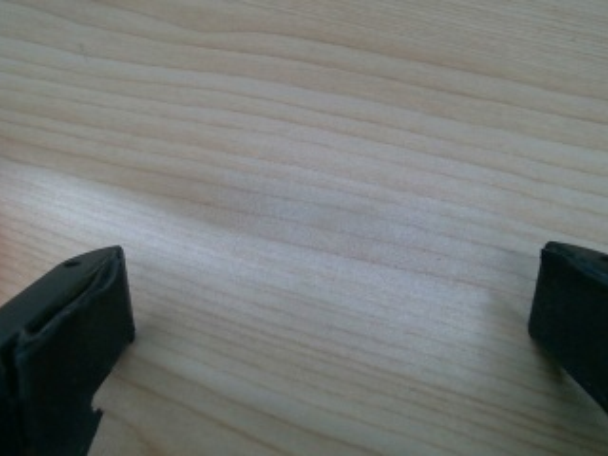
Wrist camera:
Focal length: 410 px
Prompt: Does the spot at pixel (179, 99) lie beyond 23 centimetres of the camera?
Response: No.

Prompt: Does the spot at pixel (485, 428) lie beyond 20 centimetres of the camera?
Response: No.

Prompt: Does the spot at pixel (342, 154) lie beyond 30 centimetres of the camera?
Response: No.

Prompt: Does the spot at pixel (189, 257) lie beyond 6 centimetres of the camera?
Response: Yes.

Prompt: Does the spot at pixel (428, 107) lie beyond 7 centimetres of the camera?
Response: Yes.

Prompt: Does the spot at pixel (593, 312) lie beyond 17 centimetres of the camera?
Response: No.

